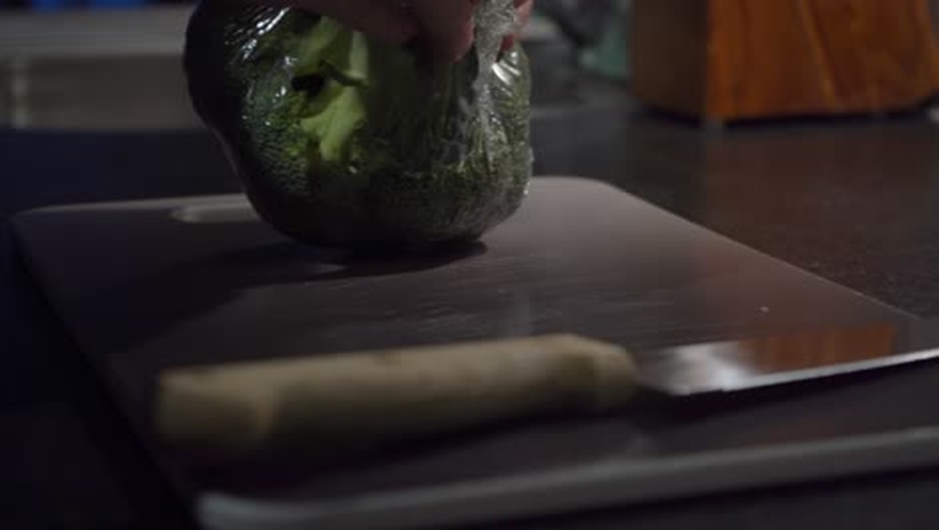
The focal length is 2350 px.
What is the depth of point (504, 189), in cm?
78.3
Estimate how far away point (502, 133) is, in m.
0.784
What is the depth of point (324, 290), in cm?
73.9
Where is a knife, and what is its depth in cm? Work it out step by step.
Position in the image: (480, 384)
Edge pixels: (155, 414), (937, 354)
Size in the image = √((937 − 155)² + (414 − 354)²) = 784 px
Actual size ≈ 19.0 cm
Distance from the camera = focal length × actual size ÷ size in the image = 2350 × 19.0 ÷ 784 = 57.0 cm
